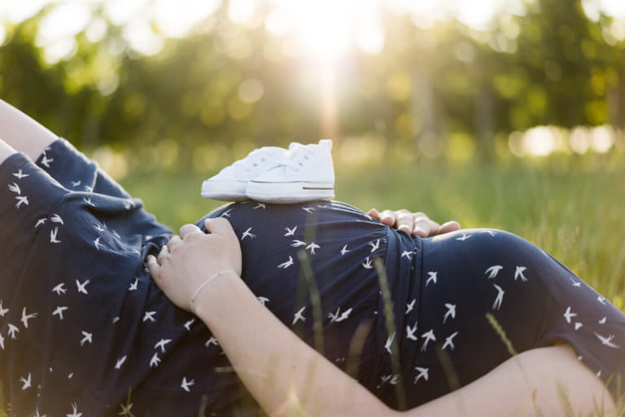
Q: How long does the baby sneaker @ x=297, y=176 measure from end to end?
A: 4.2 in
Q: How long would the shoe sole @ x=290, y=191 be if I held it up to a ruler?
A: 4.0 in
